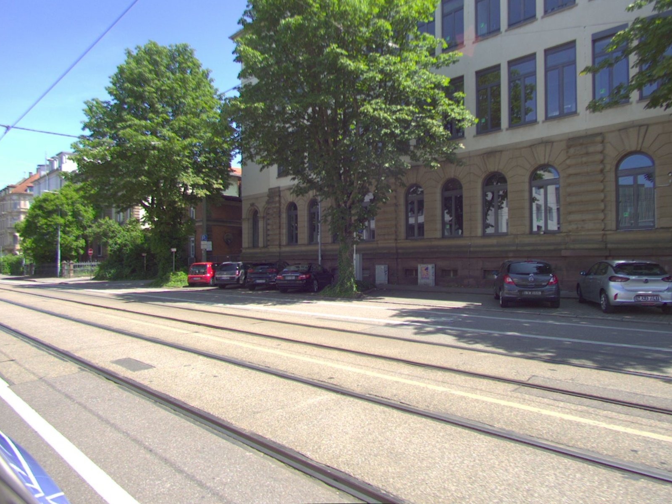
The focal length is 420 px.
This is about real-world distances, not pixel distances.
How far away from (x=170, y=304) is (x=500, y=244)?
47.8 ft

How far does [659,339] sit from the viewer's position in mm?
8184

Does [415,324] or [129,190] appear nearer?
[415,324]

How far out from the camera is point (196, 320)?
11.9m

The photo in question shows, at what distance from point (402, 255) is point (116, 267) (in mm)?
26242

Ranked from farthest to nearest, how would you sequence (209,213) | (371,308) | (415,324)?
(209,213)
(371,308)
(415,324)

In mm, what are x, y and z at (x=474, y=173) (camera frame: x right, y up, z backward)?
(6683, 3674, -19936)

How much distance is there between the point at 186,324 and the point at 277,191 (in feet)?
65.0

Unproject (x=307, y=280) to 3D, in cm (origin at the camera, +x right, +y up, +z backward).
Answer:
(-127, -127, -1926)

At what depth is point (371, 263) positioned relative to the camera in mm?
24068

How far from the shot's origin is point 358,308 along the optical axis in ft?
48.4

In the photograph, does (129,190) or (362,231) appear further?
(129,190)

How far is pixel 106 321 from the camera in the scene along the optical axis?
11786 mm

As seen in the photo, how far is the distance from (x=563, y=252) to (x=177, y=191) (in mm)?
23521

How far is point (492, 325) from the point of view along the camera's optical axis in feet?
34.1

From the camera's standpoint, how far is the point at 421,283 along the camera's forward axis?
21.1m

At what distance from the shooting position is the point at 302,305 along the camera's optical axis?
53.2 feet

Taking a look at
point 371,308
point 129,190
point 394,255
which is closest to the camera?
point 371,308

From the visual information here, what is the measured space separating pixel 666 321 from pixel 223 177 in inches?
1129

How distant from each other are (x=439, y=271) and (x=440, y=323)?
10453 millimetres

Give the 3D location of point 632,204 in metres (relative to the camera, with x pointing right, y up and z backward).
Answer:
(13.60, 2.13, -18.62)

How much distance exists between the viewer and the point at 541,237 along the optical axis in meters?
17.8

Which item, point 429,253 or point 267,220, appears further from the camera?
point 267,220
